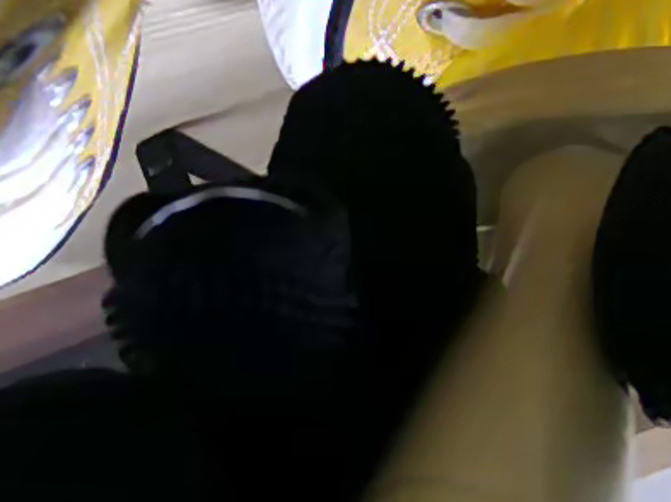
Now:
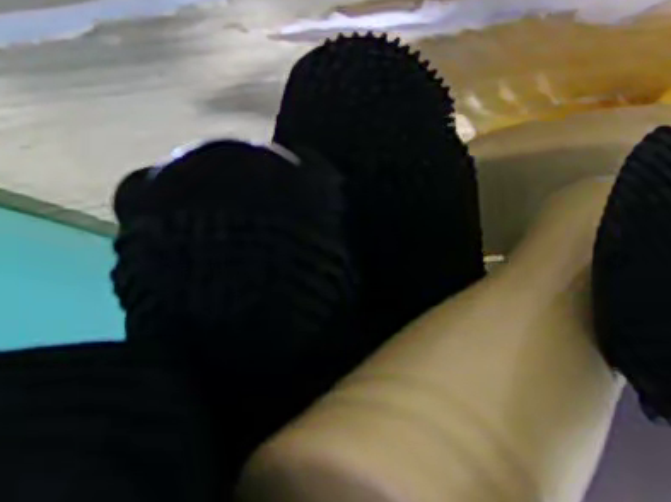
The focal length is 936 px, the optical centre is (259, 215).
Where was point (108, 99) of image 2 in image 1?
out of view
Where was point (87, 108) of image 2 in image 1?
out of view
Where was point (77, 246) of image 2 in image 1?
out of view
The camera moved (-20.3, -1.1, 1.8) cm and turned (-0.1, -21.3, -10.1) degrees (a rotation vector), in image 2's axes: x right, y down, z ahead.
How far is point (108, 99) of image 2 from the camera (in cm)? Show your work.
Same point in image 1: out of view, so can't triangulate
Depth by eye ≈ 13.7 cm
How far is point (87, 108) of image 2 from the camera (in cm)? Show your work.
Same point in image 1: out of view, so can't triangulate
Depth by eye ≈ 13.8 cm
